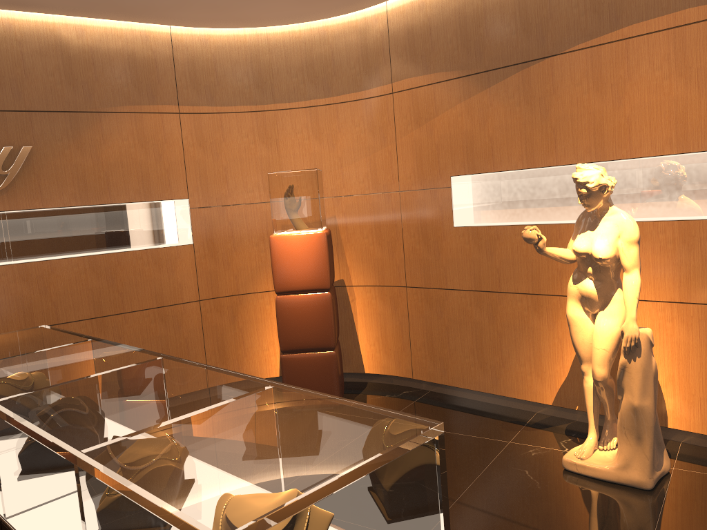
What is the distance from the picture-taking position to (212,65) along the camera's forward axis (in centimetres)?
547

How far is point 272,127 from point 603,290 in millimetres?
3339

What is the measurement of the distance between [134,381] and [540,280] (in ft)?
10.7

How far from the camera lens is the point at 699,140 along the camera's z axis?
3.63 meters

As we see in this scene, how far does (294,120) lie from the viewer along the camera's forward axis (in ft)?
18.4

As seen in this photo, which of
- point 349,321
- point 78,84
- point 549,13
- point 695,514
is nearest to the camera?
point 695,514

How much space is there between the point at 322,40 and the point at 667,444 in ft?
13.8

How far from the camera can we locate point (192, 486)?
1166 millimetres

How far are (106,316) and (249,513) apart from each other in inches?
175

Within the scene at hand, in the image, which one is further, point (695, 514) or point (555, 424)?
point (555, 424)

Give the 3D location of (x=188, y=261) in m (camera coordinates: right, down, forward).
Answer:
(-1.47, -0.03, 5.45)

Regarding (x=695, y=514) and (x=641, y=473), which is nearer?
(x=695, y=514)

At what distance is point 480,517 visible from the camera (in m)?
3.27

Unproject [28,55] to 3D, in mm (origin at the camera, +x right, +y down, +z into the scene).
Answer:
(-2476, -1597, 4668)

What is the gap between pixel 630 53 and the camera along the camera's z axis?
12.6 feet

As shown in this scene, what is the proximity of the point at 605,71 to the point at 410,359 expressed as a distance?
2.80 metres

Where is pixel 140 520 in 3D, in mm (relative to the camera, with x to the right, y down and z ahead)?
(-405, 486, 1163)

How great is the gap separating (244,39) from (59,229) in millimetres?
2309

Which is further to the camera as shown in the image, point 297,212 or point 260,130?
point 260,130

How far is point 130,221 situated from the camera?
5.16 m

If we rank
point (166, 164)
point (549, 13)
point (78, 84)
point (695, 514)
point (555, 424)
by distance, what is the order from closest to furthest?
1. point (695, 514)
2. point (549, 13)
3. point (555, 424)
4. point (78, 84)
5. point (166, 164)

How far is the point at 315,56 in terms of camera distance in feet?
18.1

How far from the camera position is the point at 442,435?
54.6 inches
